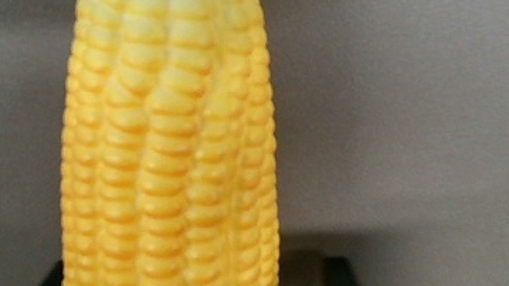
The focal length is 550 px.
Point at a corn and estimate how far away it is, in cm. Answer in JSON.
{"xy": [169, 132], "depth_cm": 10.0}
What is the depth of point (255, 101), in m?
0.107
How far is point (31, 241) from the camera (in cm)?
14.9
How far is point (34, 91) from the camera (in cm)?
13.6
